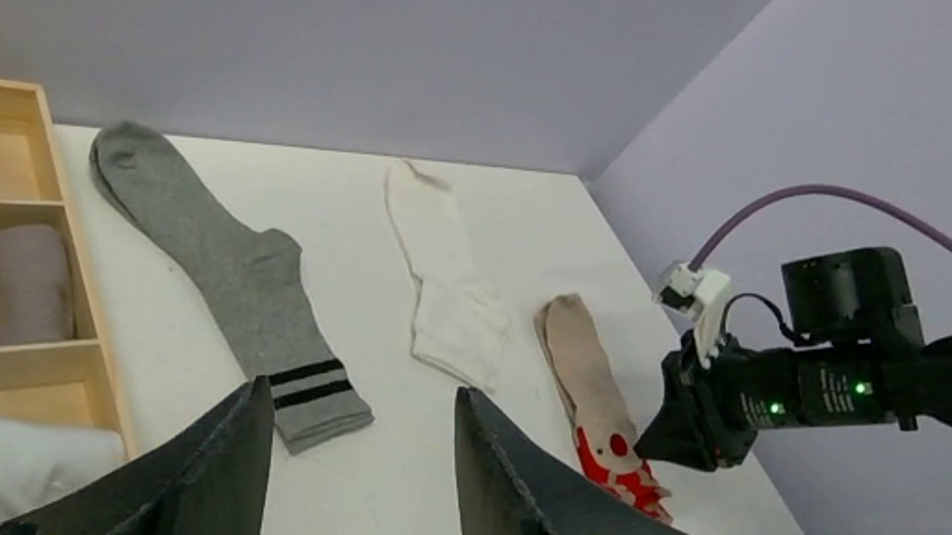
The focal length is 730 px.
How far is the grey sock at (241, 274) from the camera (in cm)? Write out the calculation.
Real span ≈ 30.6 cm
Edges: (130, 122), (354, 430)
Apparent span = √((354 - 130)² + (430 - 122)²) = 381 px
Distance from the camera = focal length × real span / apparent span = 730 × 30.6 / 381 = 58.6 cm
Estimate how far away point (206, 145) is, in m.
0.651
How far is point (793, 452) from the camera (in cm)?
82.0
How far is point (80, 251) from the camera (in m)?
0.469
